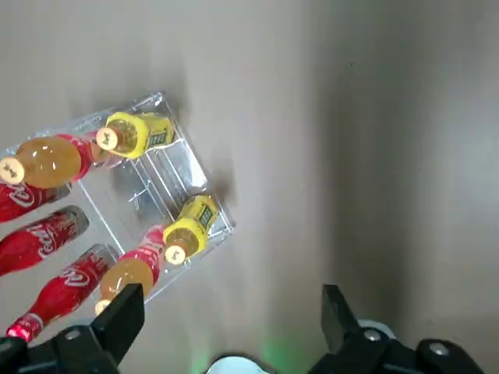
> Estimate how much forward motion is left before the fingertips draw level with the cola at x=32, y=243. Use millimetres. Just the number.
212
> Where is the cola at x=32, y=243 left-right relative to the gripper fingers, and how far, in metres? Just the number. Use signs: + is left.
0.270
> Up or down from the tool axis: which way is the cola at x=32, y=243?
down
